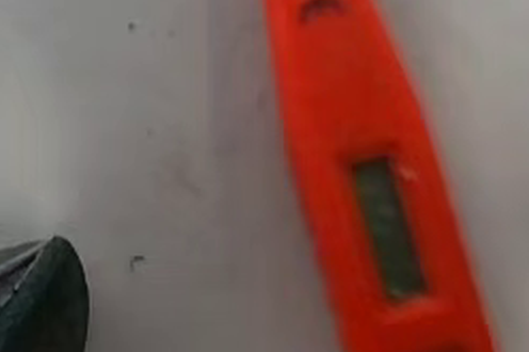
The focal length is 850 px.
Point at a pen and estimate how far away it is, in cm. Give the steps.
Pixel: (378, 222)
Opposite edges: (297, 182), (432, 143)
Apparent span = sqrt((432 - 297)^2 + (182 - 143)^2) = 141 px
Physical span ≈ 1.6 cm
Depth = focal length * physical span / apparent span = 850 * 1.6 / 141 = 9.6 cm
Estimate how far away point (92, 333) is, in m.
0.098
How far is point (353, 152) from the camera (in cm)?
9.7
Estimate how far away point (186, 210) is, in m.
0.100
